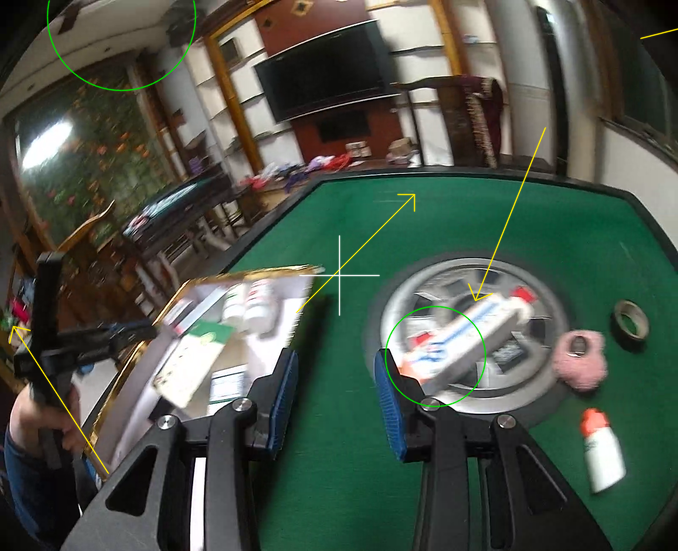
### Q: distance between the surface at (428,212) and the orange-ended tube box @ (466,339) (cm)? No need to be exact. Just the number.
27

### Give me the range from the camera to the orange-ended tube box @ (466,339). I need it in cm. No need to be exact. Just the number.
19

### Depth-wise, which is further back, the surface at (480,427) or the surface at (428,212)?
surface at (428,212)

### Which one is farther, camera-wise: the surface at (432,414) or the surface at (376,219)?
surface at (376,219)

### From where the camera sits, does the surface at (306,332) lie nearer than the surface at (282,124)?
Yes

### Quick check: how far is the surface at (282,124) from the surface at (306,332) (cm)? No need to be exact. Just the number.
263

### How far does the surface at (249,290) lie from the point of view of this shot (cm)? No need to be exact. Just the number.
30

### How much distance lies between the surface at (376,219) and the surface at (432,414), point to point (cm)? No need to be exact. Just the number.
38

